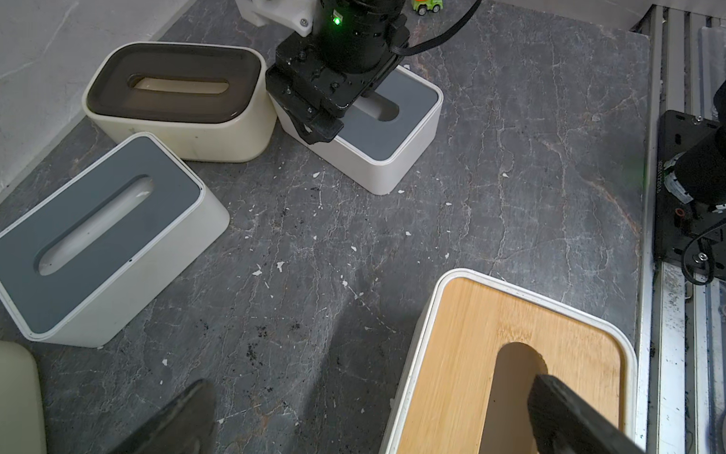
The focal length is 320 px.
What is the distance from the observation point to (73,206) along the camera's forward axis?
1.065 ft

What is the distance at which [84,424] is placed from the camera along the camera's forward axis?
30.2 cm

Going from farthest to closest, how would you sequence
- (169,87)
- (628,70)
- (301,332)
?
(628,70) > (169,87) > (301,332)

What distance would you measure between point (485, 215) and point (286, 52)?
0.254m

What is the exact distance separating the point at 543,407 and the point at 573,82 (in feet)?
1.586

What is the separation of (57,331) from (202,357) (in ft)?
0.371

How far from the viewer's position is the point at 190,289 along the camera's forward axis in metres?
0.346

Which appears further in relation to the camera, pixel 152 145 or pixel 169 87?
pixel 169 87

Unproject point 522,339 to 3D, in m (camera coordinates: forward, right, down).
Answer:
(0.197, 0.099, 0.065)

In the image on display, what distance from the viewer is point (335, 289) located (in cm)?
33.6

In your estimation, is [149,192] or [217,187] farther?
[217,187]

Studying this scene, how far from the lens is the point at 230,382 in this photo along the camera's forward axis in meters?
0.306

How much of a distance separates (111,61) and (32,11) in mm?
122

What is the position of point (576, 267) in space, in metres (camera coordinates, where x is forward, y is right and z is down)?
(0.328, 0.223, 0.039)

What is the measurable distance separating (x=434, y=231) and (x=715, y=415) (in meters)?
0.280

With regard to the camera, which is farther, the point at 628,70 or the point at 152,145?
the point at 628,70

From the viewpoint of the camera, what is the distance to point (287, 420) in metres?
0.291

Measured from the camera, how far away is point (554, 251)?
13.27 inches

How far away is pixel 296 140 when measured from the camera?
0.418 m

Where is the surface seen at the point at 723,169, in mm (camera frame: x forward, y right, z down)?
(296, 348, -52)

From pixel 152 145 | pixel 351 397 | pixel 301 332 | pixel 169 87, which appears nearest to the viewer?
pixel 351 397

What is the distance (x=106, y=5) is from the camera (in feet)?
1.522

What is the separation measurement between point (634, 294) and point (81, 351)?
551mm
